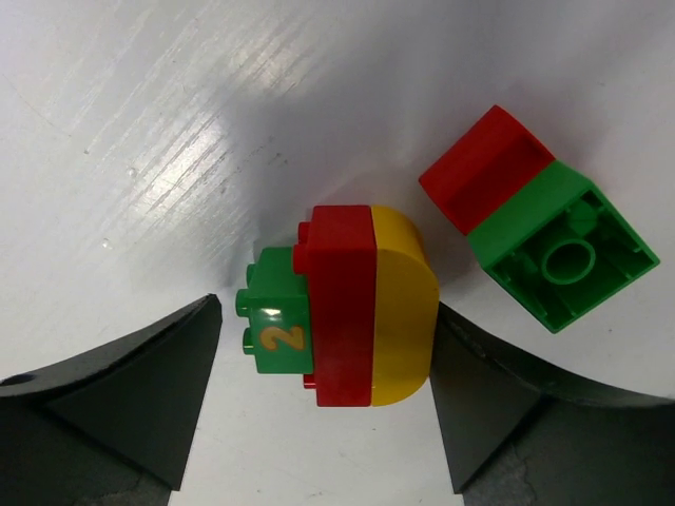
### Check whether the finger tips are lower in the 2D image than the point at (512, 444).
no

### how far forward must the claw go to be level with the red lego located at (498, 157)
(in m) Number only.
0.013

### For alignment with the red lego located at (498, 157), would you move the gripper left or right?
right

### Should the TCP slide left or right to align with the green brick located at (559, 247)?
right

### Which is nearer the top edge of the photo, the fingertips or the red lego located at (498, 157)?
the red lego located at (498, 157)

